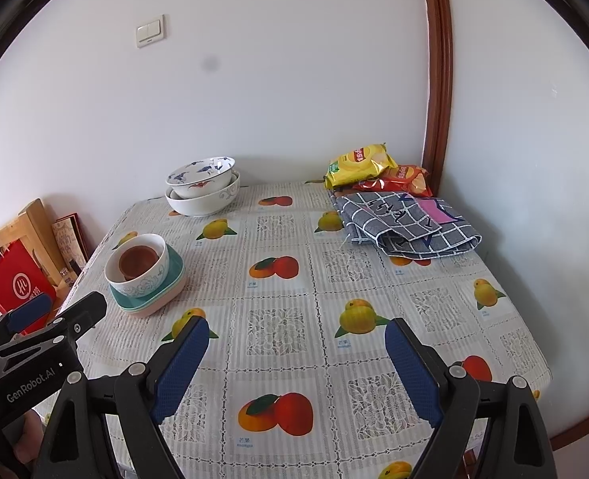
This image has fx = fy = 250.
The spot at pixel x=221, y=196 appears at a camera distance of 52.8 cm.
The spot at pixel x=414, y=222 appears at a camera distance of 45.8 cm.
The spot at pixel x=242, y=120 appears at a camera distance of 61.1 cm.
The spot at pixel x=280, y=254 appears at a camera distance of 44.3 cm.
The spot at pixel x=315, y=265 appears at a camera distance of 41.7 cm.
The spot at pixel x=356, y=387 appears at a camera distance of 24.3 cm.
